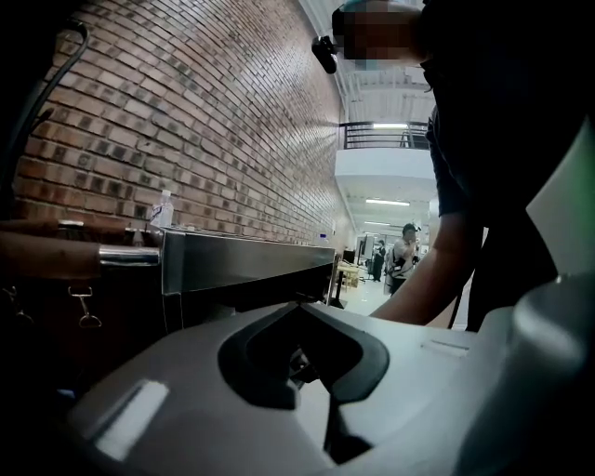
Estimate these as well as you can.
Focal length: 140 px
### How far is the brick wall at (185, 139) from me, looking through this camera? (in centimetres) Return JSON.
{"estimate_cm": 43.8}

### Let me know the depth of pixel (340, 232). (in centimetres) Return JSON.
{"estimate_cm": 383.6}

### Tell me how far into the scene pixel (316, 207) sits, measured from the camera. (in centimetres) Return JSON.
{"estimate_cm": 196.8}

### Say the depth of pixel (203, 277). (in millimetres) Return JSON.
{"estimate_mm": 174}

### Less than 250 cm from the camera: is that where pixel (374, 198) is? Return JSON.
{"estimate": false}

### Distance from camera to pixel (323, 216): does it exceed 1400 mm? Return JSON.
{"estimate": true}

